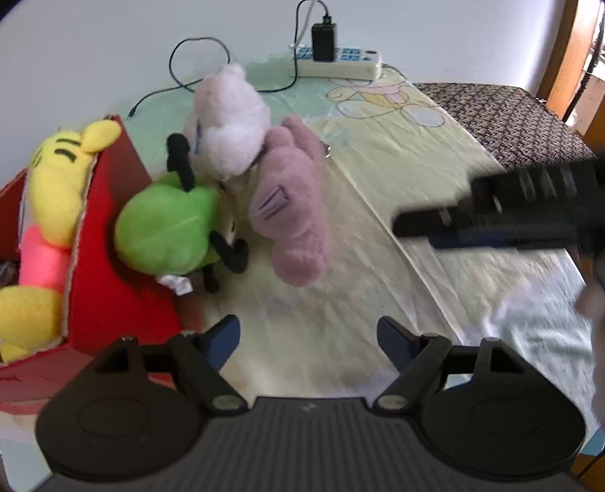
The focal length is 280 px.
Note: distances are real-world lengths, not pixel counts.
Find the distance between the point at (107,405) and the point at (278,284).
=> Around 18.1 centimetres, point to point.
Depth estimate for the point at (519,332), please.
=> Close to 18.7 centimetres.
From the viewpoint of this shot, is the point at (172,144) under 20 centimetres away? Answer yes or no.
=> yes
